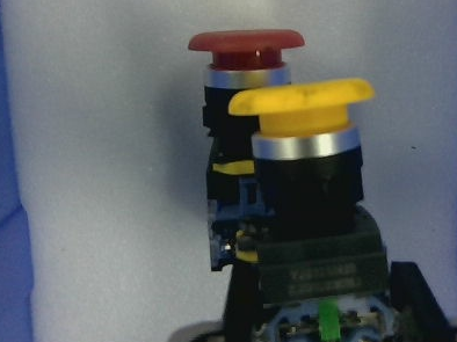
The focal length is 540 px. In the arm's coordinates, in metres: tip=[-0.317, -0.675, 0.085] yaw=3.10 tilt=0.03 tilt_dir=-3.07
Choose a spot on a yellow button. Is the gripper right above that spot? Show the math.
Yellow button: pixel (294, 110)
Spot straight below the gripper: (325, 297)
Gap right in the picture ≈ -0.009 m
Gap up in the picture ≈ 0.058 m
Picture right, in the arm's axes = (cos(yaw), sin(yaw)) = (cos(3.10), sin(3.10)) = (-0.999, 0.042)
Picture up, in the arm's axes = (-sin(yaw), cos(yaw)) = (-0.042, -0.999)
Move = gap right × picture right + gap up × picture up = -0.009 × (-0.999, 0.042) + 0.058 × (-0.042, -0.999) = (0.007, -0.058) m
Goal = tip + move = (-0.317, -0.675) + (0.007, -0.058) = (-0.310, -0.733) m
Length of the move = √(0.007² + (-0.058)²) = 0.058 m
Lined up (within 0.02 m)? 0.058 ≥ 0.02, so no
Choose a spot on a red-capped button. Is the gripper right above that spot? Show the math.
Red-capped button: pixel (239, 50)
Spot straight below the gripper: (325, 297)
Gap right in the picture ≈ -0.025 m
Gap up in the picture ≈ 0.073 m
Picture right, in the arm's axes = (cos(yaw), sin(yaw)) = (cos(3.10), sin(3.10)) = (-0.999, 0.042)
Picture up, in the arm's axes = (-sin(yaw), cos(yaw)) = (-0.042, -0.999)
Move = gap right × picture right + gap up × picture up = -0.025 × (-0.999, 0.042) + 0.073 × (-0.042, -0.999) = (0.022, -0.074) m
Goal = tip + move = (-0.317, -0.675) + (0.022, -0.074) = (-0.295, -0.749) m
Length of the move = √(0.022² + (-0.074)²) = 0.077 m
Lined up (within 0.02 m)? 0.077 ≥ 0.02, so no
